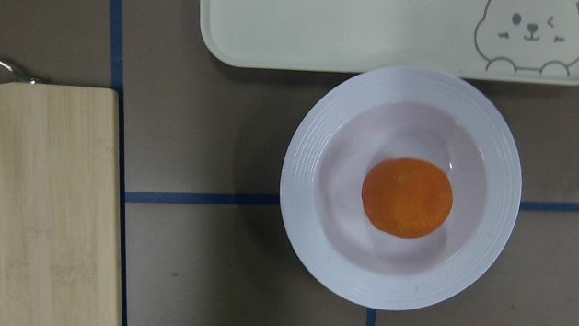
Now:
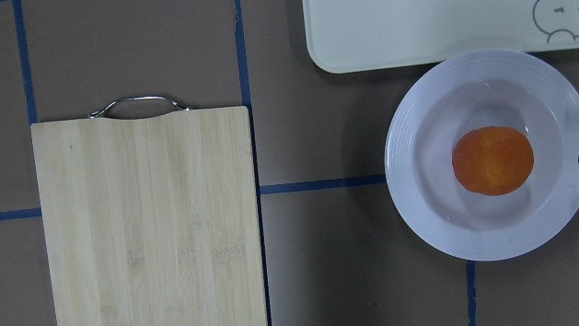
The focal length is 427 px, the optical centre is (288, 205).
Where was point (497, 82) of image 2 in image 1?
[424, 105]
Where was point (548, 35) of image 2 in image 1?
[487, 62]
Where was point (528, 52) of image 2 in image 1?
[463, 78]
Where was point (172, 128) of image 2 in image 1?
[11, 104]
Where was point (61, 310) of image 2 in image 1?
out of view
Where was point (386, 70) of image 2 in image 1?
[298, 70]
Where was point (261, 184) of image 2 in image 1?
[128, 190]
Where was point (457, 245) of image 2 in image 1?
[354, 291]
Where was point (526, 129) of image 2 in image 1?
[451, 165]
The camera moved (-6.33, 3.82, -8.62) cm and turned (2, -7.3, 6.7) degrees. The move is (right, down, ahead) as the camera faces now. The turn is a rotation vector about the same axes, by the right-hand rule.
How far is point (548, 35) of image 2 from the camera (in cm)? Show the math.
Same point in image 1: (487, 62)
Lens distortion: small
Corrected for the turn = (487, 62) rotated by (-2, 7.3, -6.7) degrees = (536, 43)
Parallax in x = 536 - 548 = -12 px
Pixels from centre = 536 - 288 = 248 px
Depth = (focal length * move right - pixels from centre * move ahead) / parallax = (427 * (-6.33) - 248 * (-8.62)) / (-12) = (-2702.91 - (-2137.76)) / (-12) = -565.15 / (-12) = 47.1 cm
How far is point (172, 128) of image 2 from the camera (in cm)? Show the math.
Same point in image 1: (11, 104)
Lens distortion: small
Corrected for the turn = (11, 104) rotated by (-2, 7.3, -6.7) degrees = (76, 153)
Parallax in x = 76 - 172 = -96 px
Pixels from centre = 76 - 288 = -212 px
Depth = (focal length * move right - pixels from centre * move ahead) / parallax = (427 * (-6.33) - (-212) * (-8.62)) / (-96) = (-2702.91 - 1827.44) / (-96) = -4530.35 / (-96) = 47.2 cm
